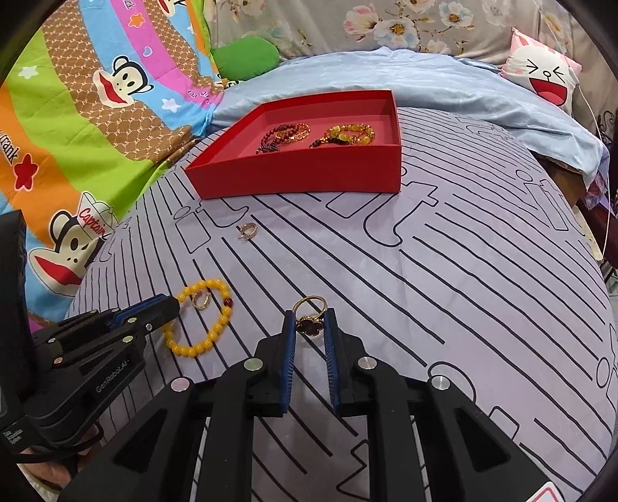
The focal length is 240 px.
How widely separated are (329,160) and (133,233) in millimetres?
298

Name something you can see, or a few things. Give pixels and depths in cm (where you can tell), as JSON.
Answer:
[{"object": "dark red charm", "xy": [309, 324], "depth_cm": 12.7}, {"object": "blue sheet", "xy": [425, 81], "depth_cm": 40.8}, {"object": "grey striped cloth", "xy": [444, 293], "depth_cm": 14.3}, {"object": "cat pillow", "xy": [540, 73]}]

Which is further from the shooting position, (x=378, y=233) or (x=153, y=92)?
(x=153, y=92)

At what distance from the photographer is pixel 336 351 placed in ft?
0.29

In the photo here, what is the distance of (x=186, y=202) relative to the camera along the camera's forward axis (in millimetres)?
295

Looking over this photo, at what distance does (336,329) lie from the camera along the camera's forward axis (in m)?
0.10

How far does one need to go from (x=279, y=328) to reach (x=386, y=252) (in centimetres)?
9.6

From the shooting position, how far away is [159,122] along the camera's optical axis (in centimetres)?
45.0

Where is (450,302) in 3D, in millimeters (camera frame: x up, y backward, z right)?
(-29, -138, 93)

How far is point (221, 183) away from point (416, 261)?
0.22 meters

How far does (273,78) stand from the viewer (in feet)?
2.24

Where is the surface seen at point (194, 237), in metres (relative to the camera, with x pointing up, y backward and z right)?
(0.024, -0.238, -0.126)

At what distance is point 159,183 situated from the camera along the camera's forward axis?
375 millimetres

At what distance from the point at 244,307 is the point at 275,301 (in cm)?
2.5

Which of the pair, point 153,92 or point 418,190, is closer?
point 418,190

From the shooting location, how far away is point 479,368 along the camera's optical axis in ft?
0.35

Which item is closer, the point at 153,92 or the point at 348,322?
the point at 348,322

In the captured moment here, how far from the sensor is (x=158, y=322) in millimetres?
139
